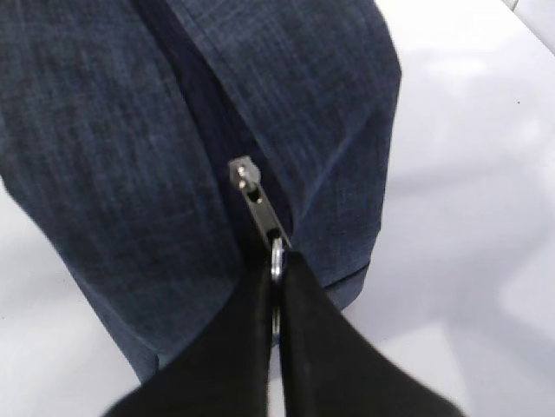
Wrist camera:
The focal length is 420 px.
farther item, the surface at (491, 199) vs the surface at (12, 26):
The surface at (491, 199)
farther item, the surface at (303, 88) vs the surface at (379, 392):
The surface at (303, 88)
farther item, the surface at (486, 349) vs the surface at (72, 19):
The surface at (486, 349)
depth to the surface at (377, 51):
4.2 inches
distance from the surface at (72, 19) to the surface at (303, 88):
2.2 inches
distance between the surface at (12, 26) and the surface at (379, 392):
4.2 inches
